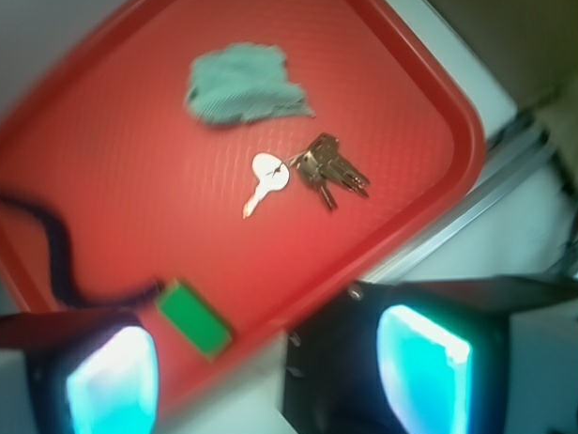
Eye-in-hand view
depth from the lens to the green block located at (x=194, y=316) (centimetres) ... 25.5
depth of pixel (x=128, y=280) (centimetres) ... 26.5
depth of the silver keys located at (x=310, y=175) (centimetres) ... 26.3
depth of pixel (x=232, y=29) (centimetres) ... 27.0
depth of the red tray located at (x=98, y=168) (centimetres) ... 27.0
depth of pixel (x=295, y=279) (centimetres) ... 26.2
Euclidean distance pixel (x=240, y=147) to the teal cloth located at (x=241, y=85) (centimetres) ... 5.3
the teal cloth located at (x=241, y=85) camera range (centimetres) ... 26.0
